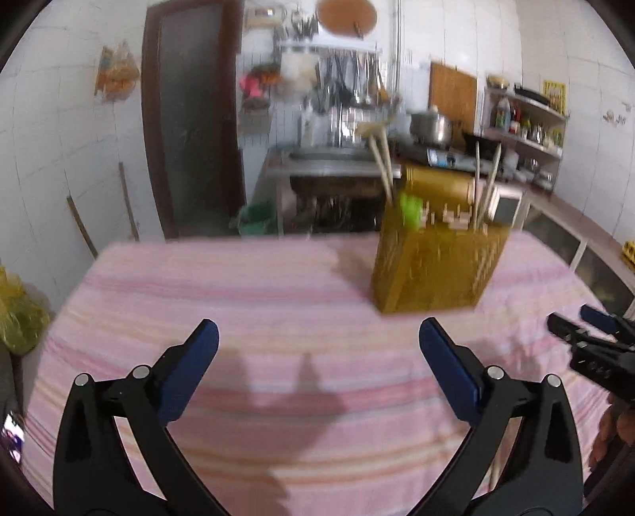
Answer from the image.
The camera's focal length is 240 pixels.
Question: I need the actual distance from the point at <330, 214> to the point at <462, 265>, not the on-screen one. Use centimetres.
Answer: 118.7cm

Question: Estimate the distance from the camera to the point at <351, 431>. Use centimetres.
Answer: 17.5cm

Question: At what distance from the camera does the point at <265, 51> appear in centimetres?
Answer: 101.2cm

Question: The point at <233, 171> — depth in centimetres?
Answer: 140.8cm

